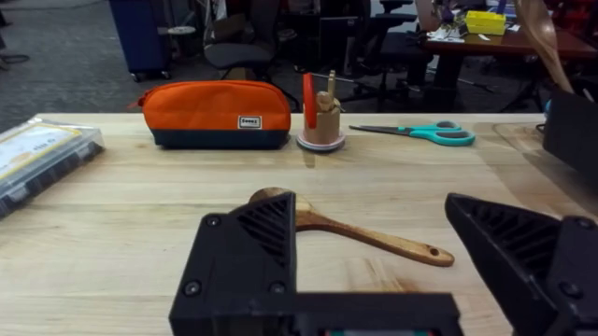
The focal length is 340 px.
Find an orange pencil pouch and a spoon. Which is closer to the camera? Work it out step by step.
Orange pencil pouch: pixel (219, 115), depth ≈ 53.3 cm
Spoon: pixel (420, 252), depth ≈ 36.7 cm
Comparison: 36.7 < 53.3
Answer: spoon
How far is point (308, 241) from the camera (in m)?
0.394
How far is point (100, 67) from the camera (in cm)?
360.0
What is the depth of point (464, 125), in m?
0.630
